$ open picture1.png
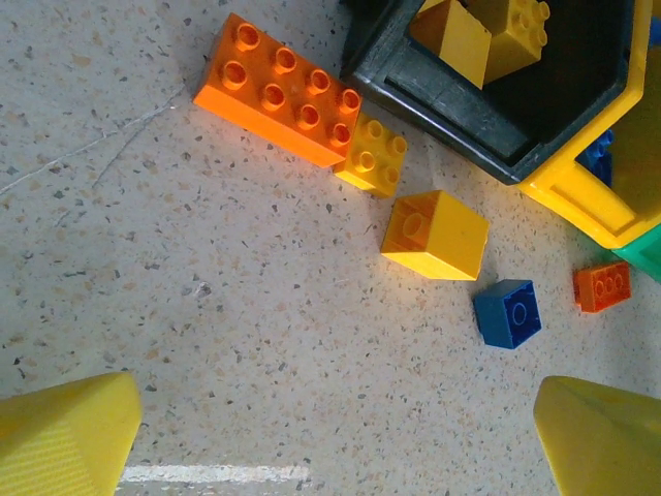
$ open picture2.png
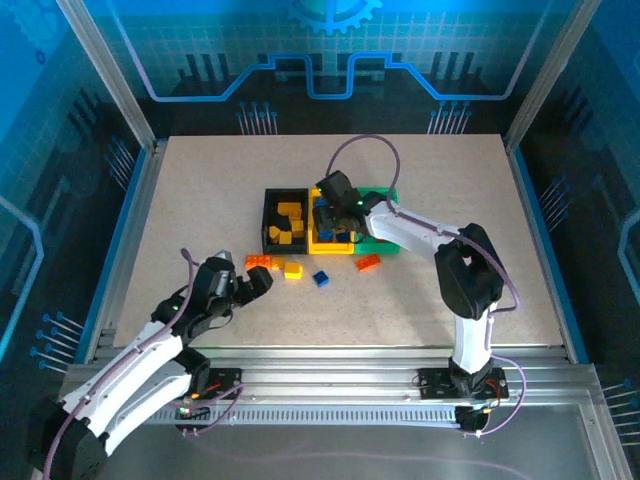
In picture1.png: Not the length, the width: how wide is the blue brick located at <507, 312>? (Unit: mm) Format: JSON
{"estimate_mm": 37}
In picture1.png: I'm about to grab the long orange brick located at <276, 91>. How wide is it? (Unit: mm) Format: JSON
{"estimate_mm": 35}
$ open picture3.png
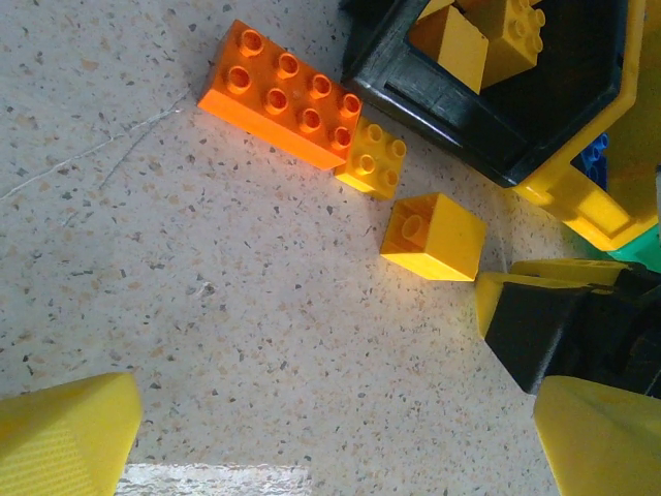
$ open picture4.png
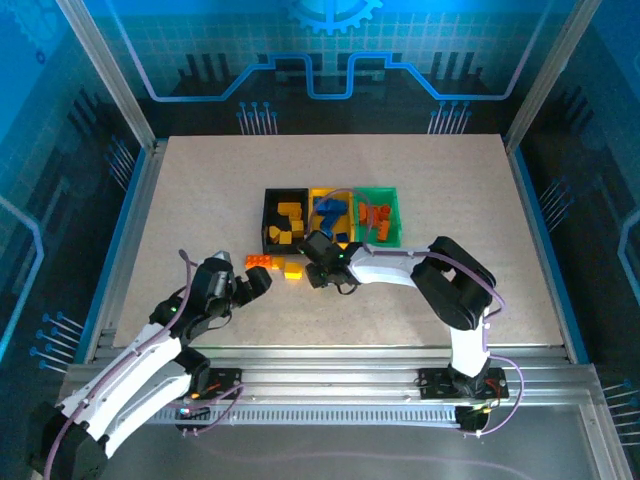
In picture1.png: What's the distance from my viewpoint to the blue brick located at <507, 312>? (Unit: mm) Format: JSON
{"estimate_mm": 230}
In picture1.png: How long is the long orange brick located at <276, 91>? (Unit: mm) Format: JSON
{"estimate_mm": 63}
